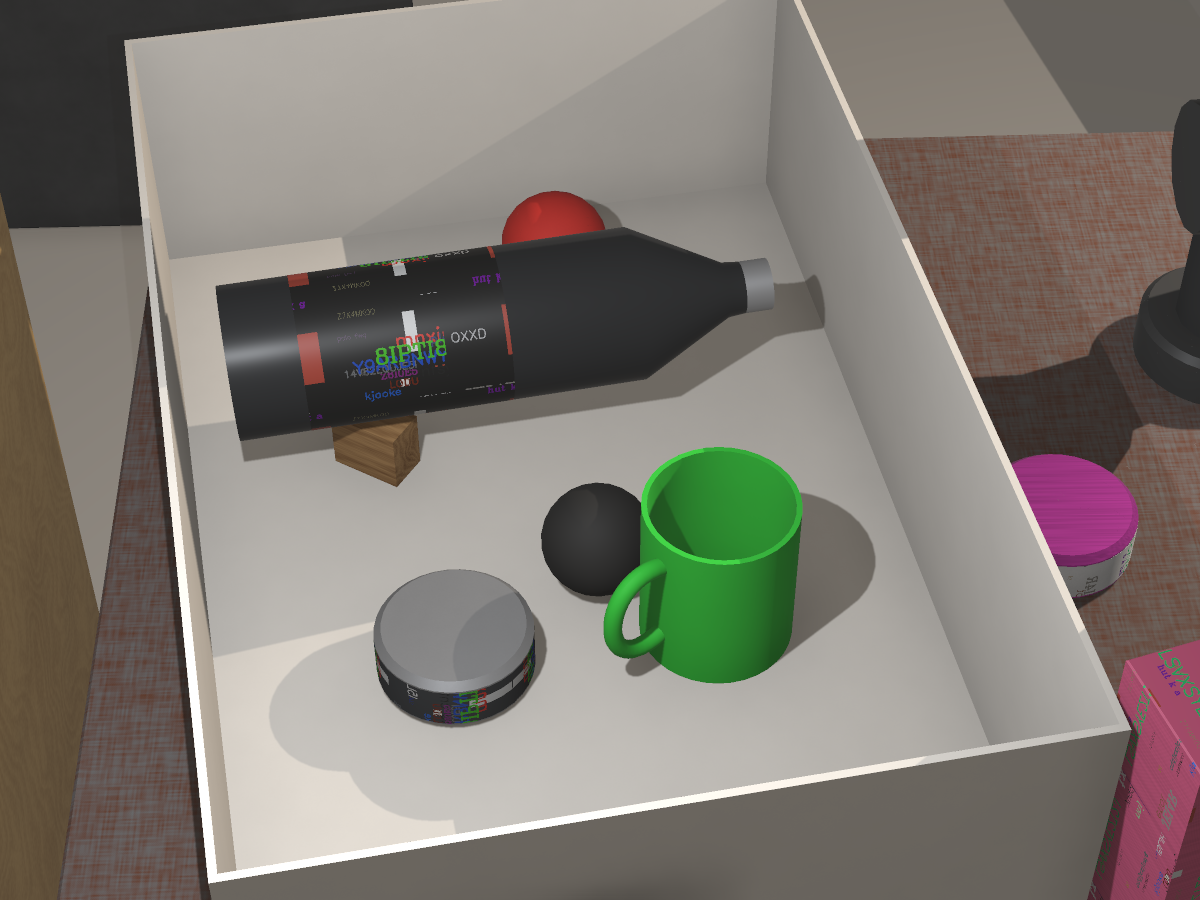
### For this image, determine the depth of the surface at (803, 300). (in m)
1.46

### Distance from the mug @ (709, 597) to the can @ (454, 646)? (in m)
0.14

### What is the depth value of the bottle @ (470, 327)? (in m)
1.28

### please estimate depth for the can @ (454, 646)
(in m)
1.22

